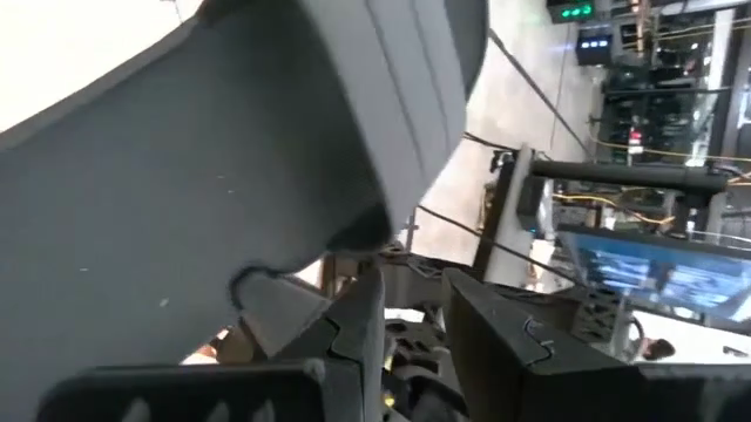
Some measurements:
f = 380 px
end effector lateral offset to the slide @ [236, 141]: 55 mm to the left
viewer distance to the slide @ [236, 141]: 119 mm
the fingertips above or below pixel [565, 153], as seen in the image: below
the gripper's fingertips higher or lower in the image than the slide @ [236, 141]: lower
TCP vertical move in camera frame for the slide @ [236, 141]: up
